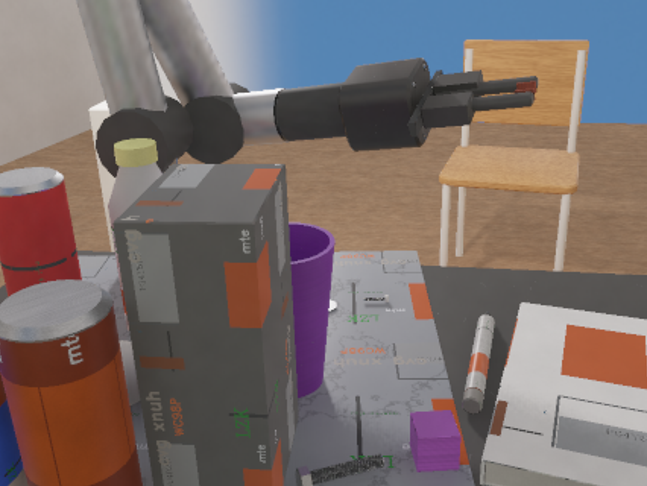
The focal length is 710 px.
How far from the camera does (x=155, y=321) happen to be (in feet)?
1.073

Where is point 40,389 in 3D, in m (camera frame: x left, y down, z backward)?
(0.121, 0.063, -0.299)

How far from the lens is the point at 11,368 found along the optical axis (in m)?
0.299

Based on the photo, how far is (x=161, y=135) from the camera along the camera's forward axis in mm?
562

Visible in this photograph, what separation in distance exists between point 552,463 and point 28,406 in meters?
0.266

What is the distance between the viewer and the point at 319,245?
467 mm

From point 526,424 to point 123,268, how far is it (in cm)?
24.6

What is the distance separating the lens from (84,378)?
0.305m

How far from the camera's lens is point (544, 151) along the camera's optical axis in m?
2.609

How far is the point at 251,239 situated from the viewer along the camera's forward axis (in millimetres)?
305

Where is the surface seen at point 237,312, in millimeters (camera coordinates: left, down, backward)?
(39, 31, -320)

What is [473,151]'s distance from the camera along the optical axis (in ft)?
8.658

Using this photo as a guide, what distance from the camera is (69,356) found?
0.975ft

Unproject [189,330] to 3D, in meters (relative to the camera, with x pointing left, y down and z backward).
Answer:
(0.063, 0.041, -0.327)

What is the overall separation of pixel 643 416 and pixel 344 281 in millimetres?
273
